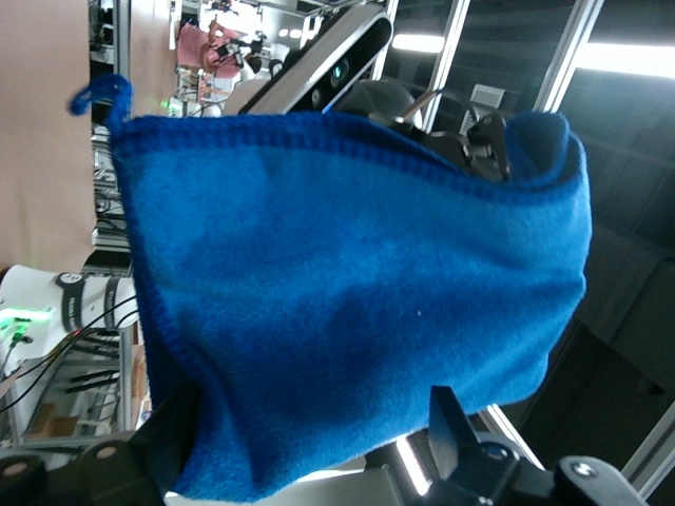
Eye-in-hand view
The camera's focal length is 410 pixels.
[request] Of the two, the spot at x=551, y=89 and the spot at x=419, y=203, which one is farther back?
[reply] The spot at x=551, y=89.
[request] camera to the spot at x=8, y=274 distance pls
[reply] Around 79.6 centimetres.
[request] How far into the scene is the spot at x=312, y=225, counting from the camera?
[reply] Around 14.5 centimetres.
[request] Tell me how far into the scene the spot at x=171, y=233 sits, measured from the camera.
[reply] Around 13.2 centimetres.
